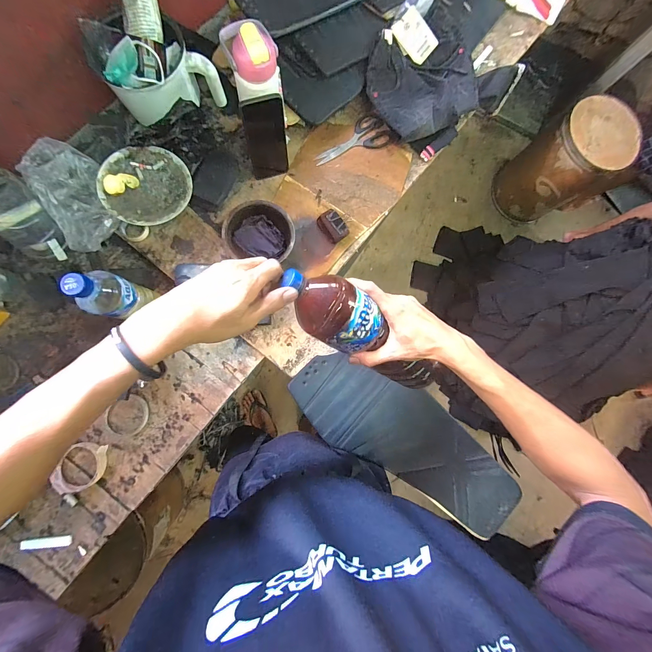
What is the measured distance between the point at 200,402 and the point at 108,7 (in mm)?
741

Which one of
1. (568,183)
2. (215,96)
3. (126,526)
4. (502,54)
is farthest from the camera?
(568,183)

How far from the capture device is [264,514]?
37.9 centimetres

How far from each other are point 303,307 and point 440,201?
5.206 feet

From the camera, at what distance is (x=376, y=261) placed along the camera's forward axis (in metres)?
1.53

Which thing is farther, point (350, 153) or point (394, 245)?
point (394, 245)

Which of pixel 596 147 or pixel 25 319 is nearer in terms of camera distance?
pixel 25 319

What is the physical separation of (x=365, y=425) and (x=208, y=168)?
2.087 ft

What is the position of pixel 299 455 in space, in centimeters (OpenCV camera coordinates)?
(-4.9, 24.1, 54.5)

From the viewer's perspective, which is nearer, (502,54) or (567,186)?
(502,54)

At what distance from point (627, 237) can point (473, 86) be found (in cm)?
84.2

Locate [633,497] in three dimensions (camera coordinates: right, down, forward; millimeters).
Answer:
(337, 188, 321)

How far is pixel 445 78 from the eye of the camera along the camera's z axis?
0.68m

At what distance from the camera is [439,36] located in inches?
26.02

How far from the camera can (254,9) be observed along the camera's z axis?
20.85 inches

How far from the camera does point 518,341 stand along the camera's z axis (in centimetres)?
126.6

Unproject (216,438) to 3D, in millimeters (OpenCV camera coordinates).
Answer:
(-500, 511, 1337)

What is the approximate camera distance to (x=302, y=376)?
0.59 m

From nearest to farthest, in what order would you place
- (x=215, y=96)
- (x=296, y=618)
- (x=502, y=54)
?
(x=296, y=618) < (x=215, y=96) < (x=502, y=54)

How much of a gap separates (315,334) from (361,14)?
698 millimetres

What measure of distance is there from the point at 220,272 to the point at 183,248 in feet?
1.22

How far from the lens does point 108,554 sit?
874 millimetres

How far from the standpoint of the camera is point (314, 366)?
23.50 inches
